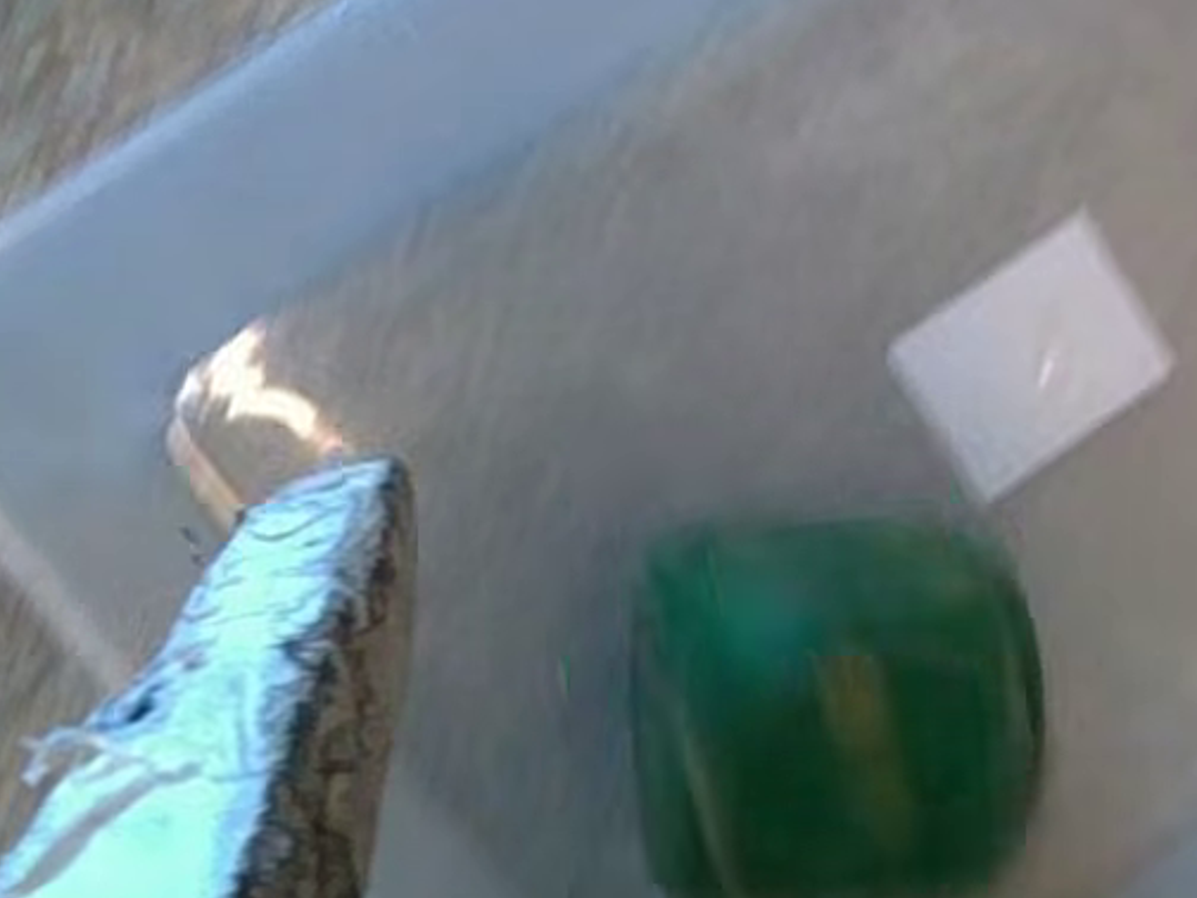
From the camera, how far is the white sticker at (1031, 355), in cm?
Estimated at 25.3 cm.
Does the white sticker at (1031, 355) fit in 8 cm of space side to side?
Yep.
